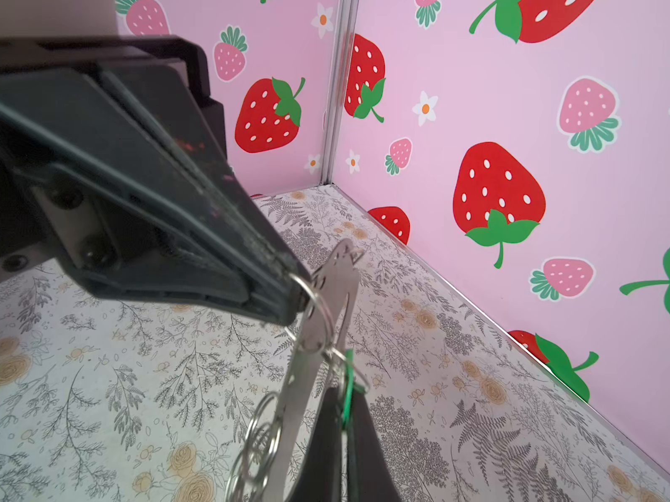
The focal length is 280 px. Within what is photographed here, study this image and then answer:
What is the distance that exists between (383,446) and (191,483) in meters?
0.225

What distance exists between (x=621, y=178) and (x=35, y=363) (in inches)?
32.43

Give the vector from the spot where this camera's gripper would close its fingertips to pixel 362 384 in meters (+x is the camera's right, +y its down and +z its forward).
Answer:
(0.038, 0.135, 0.322)

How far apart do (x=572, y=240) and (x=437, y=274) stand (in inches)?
10.49

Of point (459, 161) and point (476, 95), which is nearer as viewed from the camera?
point (476, 95)

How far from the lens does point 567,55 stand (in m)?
0.386

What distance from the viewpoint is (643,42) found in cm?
32.7

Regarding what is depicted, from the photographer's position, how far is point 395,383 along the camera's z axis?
43.3 centimetres

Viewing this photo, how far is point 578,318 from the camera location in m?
0.457

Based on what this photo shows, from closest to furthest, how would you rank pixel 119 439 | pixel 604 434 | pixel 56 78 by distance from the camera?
1. pixel 56 78
2. pixel 119 439
3. pixel 604 434

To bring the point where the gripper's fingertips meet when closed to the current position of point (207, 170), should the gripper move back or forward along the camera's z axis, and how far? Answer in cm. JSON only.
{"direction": "back", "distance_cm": 1.9}

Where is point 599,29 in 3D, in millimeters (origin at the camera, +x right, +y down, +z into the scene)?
(352, -276, 354)

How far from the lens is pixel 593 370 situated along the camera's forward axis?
457 millimetres

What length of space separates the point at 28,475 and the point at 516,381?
64.1 centimetres

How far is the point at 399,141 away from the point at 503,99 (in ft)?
0.783

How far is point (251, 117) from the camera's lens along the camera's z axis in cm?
69.2

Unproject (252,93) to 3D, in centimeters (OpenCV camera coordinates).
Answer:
(-19.3, -34.7, 66.2)

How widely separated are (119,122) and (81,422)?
42.8 cm

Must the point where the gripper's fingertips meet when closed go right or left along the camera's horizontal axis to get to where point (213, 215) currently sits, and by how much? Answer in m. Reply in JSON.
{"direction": "left", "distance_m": 0.032}

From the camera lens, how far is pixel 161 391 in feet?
1.253

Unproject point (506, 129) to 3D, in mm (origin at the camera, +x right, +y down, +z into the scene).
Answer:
(299, -198, 475)

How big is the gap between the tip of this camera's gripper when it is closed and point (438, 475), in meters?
0.361

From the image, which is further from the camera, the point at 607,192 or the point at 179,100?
the point at 607,192

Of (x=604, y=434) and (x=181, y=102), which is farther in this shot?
(x=604, y=434)

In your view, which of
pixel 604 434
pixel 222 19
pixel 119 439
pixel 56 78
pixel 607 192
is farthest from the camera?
pixel 222 19

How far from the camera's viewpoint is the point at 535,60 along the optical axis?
1.365 feet

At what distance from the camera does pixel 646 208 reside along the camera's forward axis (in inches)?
14.26
